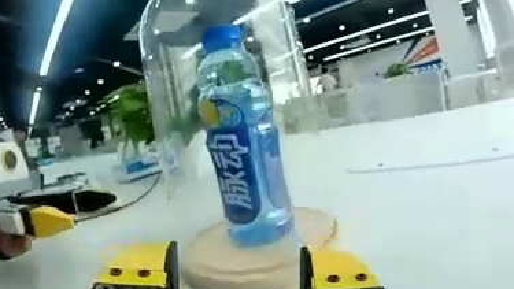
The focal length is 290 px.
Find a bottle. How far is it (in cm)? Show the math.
Pixel: (236, 111)
Edges: (207, 142), (274, 127)
Apparent span = √((274 - 207)² + (142 - 127)²) = 69 px
Actual span ≈ 6.0 cm
Distance from the camera = focal length × actual span / apparent span = 290 × 6.0 / 69 = 25.2 cm
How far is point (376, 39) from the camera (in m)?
4.960
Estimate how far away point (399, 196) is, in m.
0.301
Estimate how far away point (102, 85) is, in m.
4.968
